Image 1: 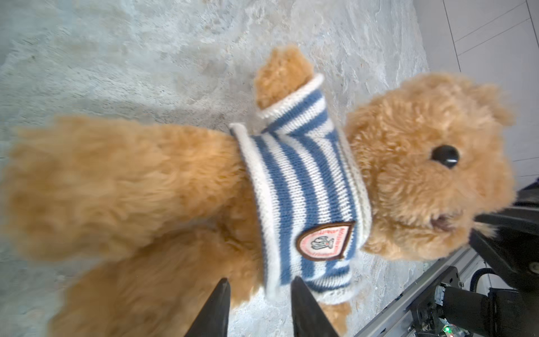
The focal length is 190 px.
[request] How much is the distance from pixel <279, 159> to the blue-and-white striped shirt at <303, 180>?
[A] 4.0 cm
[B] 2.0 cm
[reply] B
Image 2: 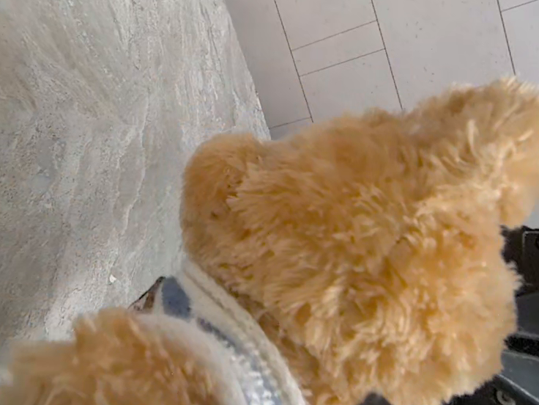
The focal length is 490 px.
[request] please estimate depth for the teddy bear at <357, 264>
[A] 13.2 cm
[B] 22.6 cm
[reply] A
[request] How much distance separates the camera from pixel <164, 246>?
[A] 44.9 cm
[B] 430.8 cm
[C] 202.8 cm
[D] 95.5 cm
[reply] A
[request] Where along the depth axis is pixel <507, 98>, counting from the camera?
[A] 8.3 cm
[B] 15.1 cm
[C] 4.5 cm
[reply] B
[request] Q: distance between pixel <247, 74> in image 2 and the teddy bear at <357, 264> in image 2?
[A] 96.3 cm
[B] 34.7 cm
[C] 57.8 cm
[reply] C
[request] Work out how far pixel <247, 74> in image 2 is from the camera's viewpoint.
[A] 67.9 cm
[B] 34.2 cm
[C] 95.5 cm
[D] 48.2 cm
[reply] A
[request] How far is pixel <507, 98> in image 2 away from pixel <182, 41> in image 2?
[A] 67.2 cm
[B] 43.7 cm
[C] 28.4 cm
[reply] B
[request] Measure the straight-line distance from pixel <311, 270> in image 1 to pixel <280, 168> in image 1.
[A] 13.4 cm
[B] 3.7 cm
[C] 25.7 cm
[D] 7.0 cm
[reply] D
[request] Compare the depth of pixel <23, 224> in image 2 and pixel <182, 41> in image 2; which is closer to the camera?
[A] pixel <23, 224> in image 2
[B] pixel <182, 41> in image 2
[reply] A
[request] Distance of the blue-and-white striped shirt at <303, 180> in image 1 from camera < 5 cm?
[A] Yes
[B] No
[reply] B
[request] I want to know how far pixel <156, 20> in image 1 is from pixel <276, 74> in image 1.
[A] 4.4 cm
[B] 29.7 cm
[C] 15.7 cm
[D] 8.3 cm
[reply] C
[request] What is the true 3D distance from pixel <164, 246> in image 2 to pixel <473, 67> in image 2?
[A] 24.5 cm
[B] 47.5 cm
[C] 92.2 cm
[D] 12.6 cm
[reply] B
